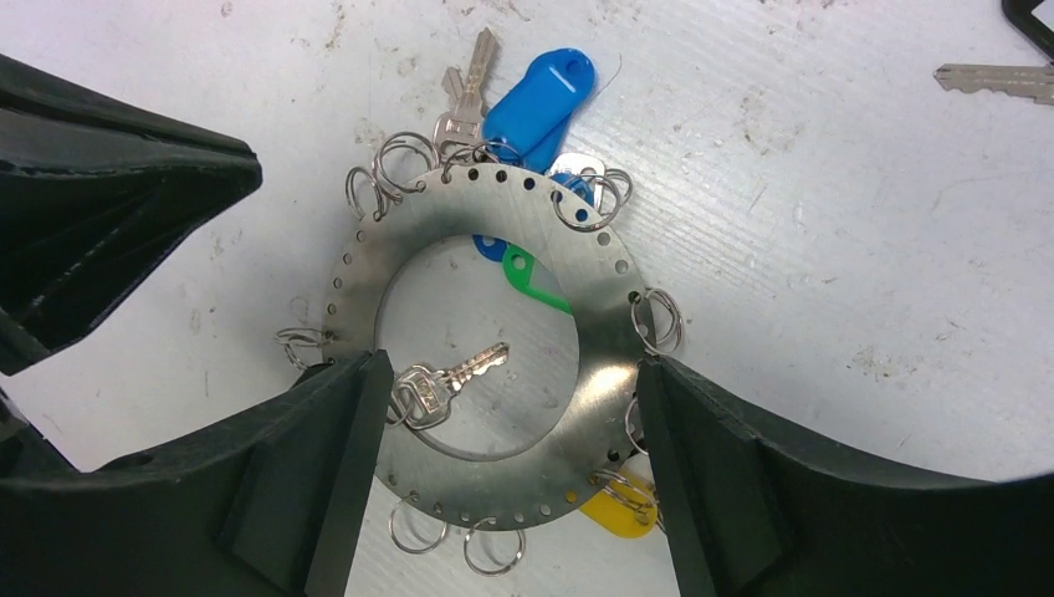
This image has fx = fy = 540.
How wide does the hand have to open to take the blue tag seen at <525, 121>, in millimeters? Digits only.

25

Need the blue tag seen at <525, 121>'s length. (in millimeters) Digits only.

47

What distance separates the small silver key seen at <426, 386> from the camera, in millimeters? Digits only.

217

